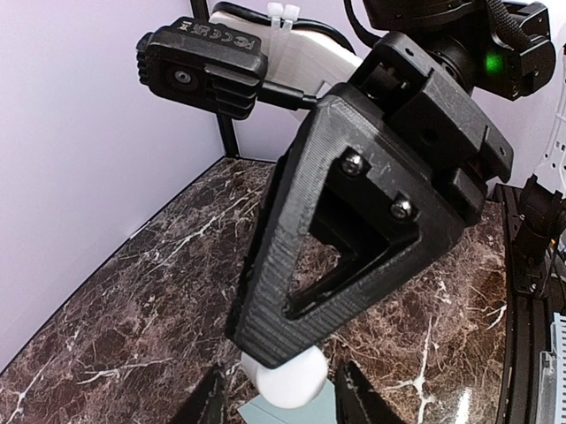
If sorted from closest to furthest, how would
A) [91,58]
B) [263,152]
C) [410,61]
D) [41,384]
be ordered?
[410,61]
[41,384]
[91,58]
[263,152]

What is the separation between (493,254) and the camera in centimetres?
42.1

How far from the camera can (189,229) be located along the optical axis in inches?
23.69

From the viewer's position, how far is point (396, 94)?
0.291 feet

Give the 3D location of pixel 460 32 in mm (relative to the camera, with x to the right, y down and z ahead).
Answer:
(103, -101, 126)

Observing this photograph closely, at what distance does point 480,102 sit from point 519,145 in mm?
131

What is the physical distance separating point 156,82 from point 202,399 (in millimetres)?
118

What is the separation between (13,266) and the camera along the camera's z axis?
40.0 centimetres

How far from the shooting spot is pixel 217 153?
864 mm

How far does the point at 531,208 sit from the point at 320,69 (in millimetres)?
417

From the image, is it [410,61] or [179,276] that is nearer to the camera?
[410,61]

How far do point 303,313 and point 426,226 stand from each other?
4.6 centimetres

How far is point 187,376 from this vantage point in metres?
0.352

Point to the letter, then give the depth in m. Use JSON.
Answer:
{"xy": [316, 410], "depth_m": 0.297}

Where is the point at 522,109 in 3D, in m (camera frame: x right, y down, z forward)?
(0.495, -0.210, 0.445)

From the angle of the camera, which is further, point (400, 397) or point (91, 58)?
point (91, 58)

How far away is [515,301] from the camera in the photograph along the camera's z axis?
0.344 metres

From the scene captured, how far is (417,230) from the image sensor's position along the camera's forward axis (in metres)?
0.088
